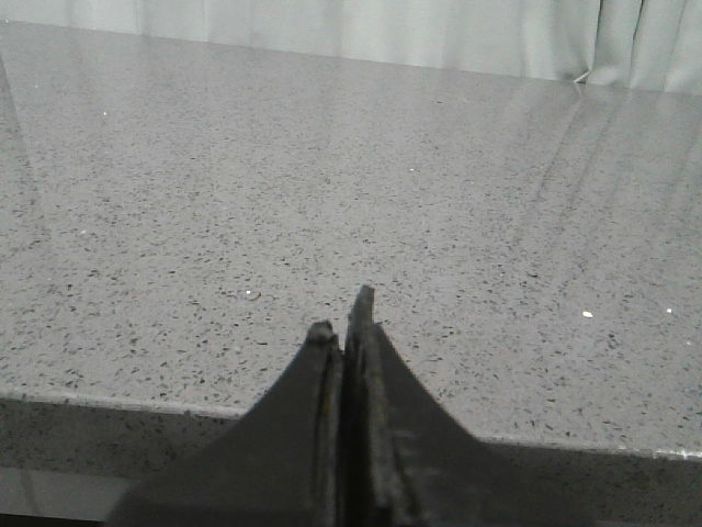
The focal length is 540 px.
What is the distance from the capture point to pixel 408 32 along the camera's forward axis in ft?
2.403

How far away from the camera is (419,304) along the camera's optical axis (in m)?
0.252

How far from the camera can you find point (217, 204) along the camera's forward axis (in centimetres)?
32.2

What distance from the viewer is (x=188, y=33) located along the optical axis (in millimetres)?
740

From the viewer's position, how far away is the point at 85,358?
0.660 ft

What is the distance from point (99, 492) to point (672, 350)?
242mm

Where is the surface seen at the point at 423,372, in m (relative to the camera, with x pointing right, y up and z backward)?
(0.028, -0.052, -0.212)

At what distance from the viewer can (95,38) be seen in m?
0.697

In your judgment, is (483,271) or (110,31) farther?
(110,31)

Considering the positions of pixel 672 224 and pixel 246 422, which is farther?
pixel 672 224

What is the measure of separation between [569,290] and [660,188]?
201 millimetres

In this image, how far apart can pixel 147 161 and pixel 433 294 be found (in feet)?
0.730

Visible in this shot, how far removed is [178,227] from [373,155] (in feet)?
0.593

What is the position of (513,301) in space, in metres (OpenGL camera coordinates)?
(0.079, -0.030, -0.262)

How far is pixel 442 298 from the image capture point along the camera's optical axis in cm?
25.8

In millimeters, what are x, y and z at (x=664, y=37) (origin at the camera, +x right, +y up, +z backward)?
(416, 268, -722)

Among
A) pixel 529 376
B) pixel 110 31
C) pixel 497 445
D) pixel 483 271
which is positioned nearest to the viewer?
pixel 497 445

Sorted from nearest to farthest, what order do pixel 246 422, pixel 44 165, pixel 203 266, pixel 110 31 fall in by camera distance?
pixel 246 422 → pixel 203 266 → pixel 44 165 → pixel 110 31

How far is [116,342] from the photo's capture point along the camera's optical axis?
0.211 m

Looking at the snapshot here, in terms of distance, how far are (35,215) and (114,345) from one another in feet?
0.406

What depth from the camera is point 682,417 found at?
20.4cm

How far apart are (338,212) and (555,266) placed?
0.420 ft

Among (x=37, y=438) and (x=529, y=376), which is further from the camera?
(x=529, y=376)
